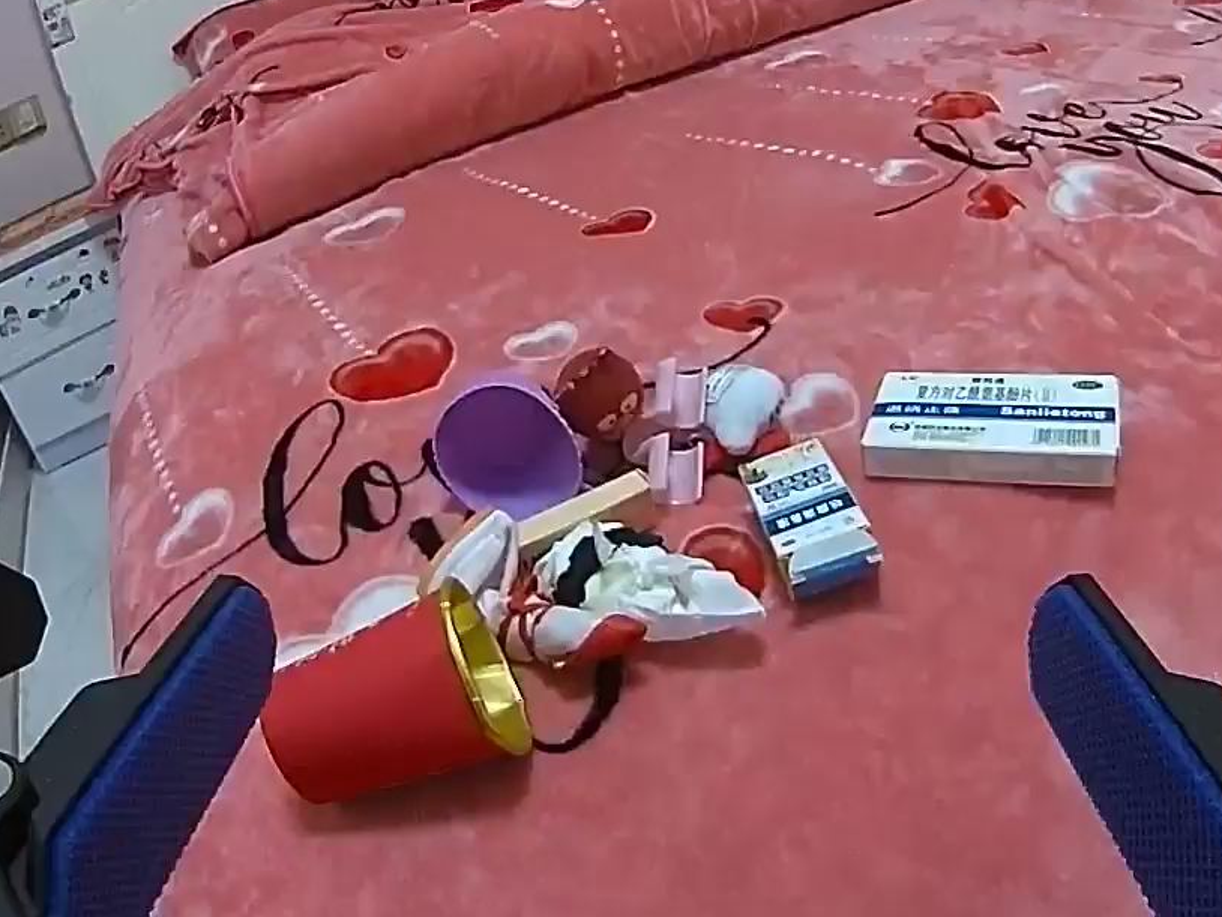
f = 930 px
[request] Can you tell whether the small blue-and-white carton is broader than 0.07m? (Y/N)
[reply] N.
[request] Need depth of the small blue-and-white carton from the camera. Roughly is fine.
[reply] The depth is 0.34m.
[request] The flat white medicine box is how far from the camera? Roughly is fine.
[reply] Maybe 0.37m.
